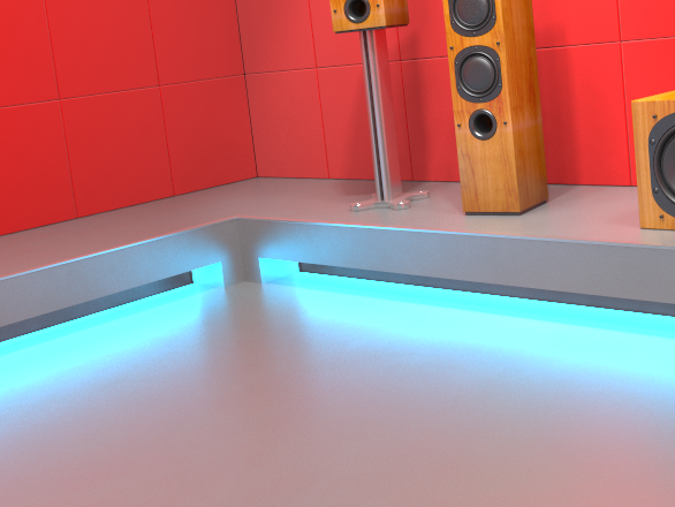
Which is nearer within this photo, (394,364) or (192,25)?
(394,364)

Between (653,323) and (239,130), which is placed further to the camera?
(239,130)

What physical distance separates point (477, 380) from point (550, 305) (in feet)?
2.17

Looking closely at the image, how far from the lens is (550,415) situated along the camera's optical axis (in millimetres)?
2280

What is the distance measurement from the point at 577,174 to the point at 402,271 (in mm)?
828

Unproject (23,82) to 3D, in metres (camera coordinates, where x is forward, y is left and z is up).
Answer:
(4.06, 1.26, 0.69)

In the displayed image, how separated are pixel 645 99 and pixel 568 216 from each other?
0.51 meters

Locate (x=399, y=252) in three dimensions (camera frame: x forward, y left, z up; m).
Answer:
(3.30, -0.20, 0.00)

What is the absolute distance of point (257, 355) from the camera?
9.70ft

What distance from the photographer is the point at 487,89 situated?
3.20 metres

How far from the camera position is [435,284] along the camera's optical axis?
3484 mm

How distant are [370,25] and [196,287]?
1.19 metres

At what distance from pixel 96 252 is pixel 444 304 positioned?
1.17 metres

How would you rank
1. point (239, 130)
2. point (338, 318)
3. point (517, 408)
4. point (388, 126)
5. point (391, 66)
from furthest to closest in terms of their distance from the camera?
point (239, 130), point (391, 66), point (388, 126), point (338, 318), point (517, 408)

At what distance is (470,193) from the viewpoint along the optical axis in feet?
10.9

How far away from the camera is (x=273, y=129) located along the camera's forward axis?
4.79m

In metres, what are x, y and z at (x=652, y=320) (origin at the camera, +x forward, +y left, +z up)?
(2.86, -0.87, -0.19)

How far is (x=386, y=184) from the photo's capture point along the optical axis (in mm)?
3671

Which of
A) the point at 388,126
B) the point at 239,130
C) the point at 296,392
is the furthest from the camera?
the point at 239,130

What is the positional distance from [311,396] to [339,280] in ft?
3.96

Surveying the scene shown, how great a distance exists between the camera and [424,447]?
2.18m

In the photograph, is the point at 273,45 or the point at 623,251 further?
the point at 273,45

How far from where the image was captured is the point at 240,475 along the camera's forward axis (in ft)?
7.07
